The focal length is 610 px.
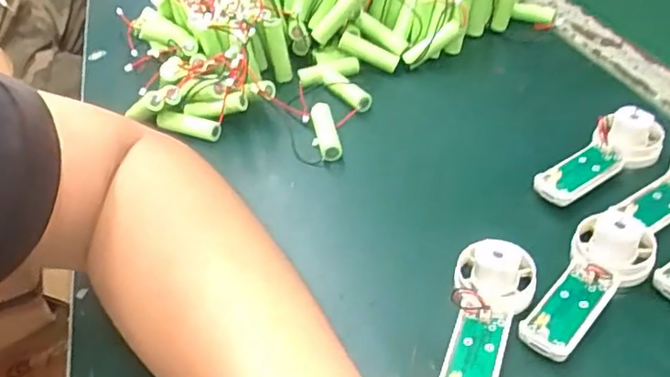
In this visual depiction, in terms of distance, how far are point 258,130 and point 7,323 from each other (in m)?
0.291

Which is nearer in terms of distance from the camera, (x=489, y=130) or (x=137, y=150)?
(x=137, y=150)

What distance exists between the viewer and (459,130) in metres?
0.456

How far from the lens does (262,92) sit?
439 mm

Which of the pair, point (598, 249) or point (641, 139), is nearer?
point (598, 249)

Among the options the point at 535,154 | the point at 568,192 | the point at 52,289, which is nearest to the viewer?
the point at 568,192

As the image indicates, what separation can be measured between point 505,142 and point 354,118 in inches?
4.40

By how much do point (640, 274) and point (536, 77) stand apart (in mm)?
225

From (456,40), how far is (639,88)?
14.2cm

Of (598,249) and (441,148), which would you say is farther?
(441,148)

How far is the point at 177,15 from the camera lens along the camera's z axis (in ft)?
1.792

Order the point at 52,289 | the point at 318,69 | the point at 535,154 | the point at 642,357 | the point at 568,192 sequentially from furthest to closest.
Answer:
the point at 52,289 > the point at 318,69 > the point at 535,154 > the point at 568,192 > the point at 642,357

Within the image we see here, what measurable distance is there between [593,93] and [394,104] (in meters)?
0.149

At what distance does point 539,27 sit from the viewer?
524 millimetres

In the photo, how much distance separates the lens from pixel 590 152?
373 millimetres

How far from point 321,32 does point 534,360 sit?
32.2cm

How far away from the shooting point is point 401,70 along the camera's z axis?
19.15 inches

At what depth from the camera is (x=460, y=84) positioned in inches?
19.16

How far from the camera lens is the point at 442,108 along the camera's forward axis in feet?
1.533

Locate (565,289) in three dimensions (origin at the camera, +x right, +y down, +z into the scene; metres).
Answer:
(0.116, 0.051, 0.304)

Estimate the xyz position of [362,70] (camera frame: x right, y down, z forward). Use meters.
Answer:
(0.022, -0.094, 0.480)

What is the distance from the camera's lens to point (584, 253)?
311mm

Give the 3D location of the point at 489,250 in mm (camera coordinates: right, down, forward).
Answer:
(76, 31, 300)
